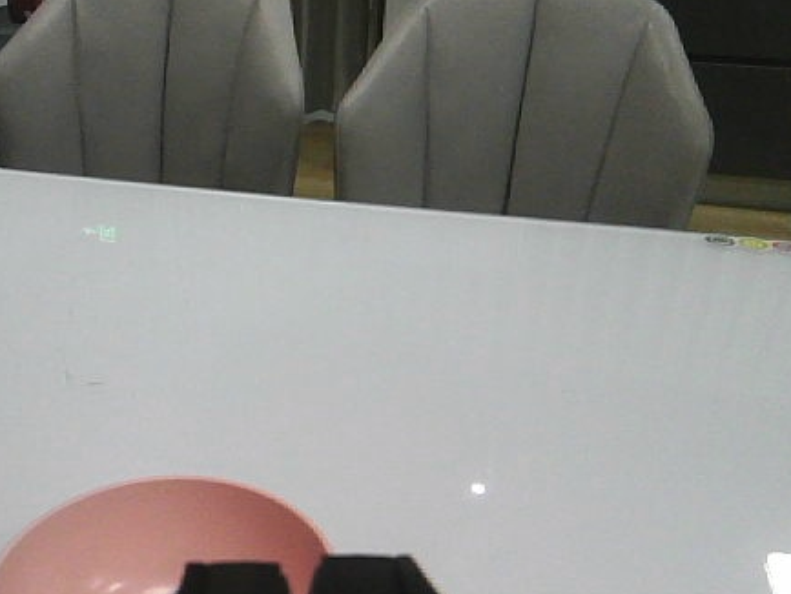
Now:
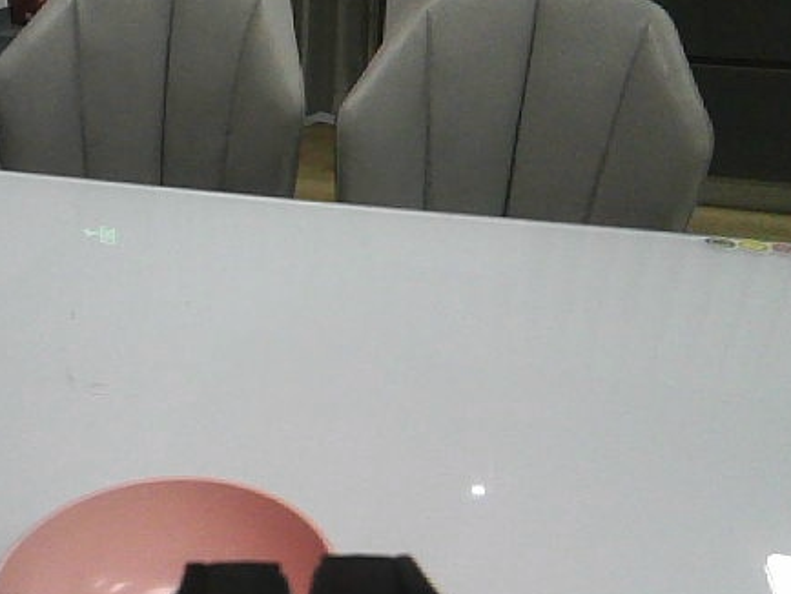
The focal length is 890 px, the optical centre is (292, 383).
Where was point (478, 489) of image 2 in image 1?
[478, 487]
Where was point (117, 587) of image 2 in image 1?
[115, 587]
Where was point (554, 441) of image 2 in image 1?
[554, 440]
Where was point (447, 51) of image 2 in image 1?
[446, 49]
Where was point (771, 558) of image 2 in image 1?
[772, 556]
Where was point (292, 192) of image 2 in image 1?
[291, 190]
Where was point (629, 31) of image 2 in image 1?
[629, 29]
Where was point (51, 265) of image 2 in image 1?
[50, 263]
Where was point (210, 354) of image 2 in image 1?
[208, 352]
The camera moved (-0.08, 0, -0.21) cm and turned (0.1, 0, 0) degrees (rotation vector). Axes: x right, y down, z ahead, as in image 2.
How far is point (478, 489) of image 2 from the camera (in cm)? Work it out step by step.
Match in image 1: (478, 487)
Lens distortion: small
With the camera's turn undone = (478, 487) rotated by (-0.1, 0, 0) degrees = (478, 489)
Shift in x = 478 - 478 = 0 px, too small to triangulate
Estimated depth ≈ 48.6 cm
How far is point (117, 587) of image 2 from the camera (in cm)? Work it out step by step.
Match in image 1: (115, 587)
Lens distortion: small
With the camera's turn undone = (115, 587) rotated by (-0.1, 0, 0) degrees = (115, 589)
Shift in x = 115 - 117 = -2 px, too small to triangulate
Estimated depth ≈ 38.4 cm
